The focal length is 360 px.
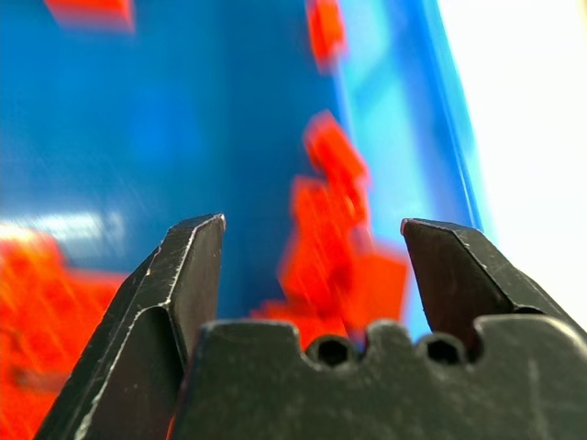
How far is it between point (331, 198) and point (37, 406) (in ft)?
0.385

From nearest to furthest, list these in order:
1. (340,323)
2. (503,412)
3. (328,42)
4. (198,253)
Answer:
(503,412), (198,253), (340,323), (328,42)

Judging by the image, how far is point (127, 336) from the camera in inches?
2.19

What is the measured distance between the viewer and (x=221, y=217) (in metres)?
0.100

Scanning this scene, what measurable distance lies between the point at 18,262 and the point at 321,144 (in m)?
0.120

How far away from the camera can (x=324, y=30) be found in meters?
0.184

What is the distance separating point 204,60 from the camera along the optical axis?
0.570 feet

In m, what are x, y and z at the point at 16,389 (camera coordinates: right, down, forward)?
(-0.079, 0.049, 0.104)

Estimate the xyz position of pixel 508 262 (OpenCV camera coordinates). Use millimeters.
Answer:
(42, 8, 68)

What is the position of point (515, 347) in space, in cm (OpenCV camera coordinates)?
(3.4, 1.9, 5.3)

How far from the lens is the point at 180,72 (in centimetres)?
16.9

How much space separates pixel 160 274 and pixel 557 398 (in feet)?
0.206

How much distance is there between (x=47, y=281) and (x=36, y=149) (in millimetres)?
61

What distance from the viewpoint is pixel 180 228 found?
8.1 cm

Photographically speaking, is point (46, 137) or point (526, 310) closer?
point (526, 310)

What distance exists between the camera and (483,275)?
0.066 m

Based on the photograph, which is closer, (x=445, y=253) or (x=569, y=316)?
(x=569, y=316)

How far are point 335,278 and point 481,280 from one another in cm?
7.0

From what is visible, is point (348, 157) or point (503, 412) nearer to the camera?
point (503, 412)

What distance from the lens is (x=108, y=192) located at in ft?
0.479

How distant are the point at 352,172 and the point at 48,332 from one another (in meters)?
0.121

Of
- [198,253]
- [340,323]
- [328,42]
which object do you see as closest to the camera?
[198,253]

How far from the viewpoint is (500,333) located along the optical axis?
5.5cm
